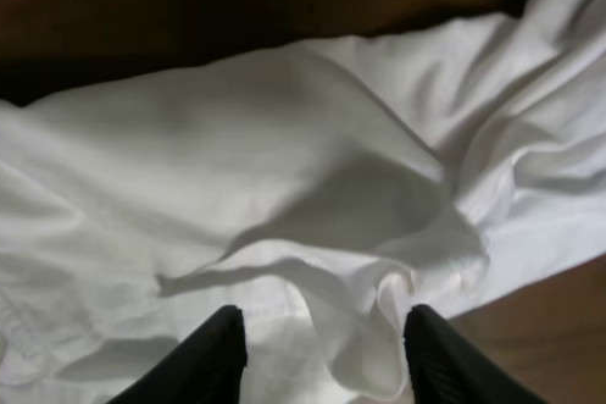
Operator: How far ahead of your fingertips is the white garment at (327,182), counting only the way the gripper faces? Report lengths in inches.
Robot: 3.3
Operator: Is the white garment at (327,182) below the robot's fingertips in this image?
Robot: no
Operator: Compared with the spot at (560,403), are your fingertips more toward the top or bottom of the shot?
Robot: top
